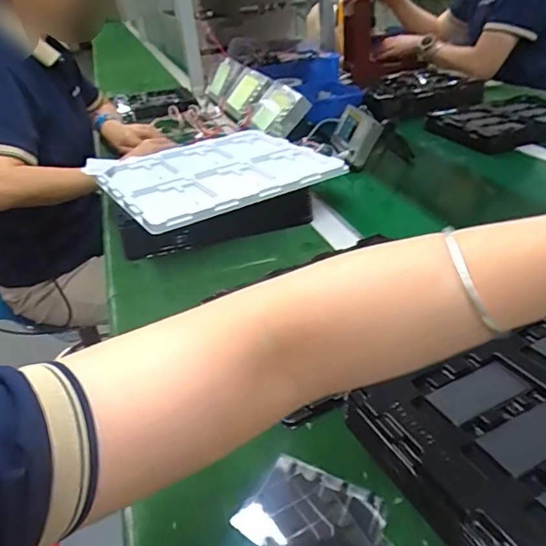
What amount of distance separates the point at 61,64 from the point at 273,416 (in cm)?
108.7

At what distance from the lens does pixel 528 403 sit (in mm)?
379

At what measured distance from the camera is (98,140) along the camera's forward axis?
4.590 feet

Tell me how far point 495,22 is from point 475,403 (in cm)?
125.0

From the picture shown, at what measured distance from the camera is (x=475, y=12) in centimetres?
144.5

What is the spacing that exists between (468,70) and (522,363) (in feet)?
3.827

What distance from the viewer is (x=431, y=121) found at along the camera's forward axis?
108.3 centimetres

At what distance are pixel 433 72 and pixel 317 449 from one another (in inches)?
49.78

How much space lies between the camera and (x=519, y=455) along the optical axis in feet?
1.112

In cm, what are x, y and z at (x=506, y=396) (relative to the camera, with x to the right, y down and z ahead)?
(18.3, 9.7, 38.7)

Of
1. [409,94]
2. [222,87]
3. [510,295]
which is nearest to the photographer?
[510,295]

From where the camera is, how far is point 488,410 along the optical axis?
37.7cm

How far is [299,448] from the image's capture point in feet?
1.323

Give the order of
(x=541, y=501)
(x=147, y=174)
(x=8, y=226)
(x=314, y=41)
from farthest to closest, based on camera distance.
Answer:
(x=314, y=41)
(x=8, y=226)
(x=147, y=174)
(x=541, y=501)

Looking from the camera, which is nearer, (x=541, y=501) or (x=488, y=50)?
(x=541, y=501)

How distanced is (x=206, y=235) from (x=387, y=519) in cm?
47.6

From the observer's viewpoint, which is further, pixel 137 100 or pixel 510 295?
pixel 137 100

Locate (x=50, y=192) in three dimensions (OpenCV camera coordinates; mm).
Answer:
(-415, -150, 920)

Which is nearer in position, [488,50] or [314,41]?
[488,50]

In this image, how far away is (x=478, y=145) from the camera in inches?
38.16

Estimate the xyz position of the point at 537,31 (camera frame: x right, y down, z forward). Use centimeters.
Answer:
(68.7, -62.6, 128.2)

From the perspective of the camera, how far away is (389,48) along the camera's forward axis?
160.9 cm

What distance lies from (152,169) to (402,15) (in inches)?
43.89
